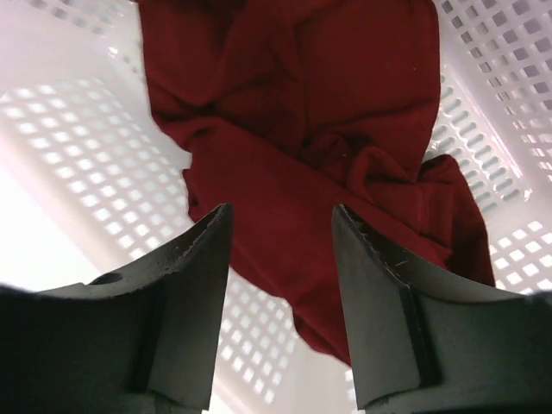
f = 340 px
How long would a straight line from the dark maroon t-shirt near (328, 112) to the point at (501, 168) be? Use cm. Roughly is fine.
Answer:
13 cm
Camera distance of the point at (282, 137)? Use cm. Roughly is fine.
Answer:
23 cm
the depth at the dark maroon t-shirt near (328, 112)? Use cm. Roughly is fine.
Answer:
23 cm
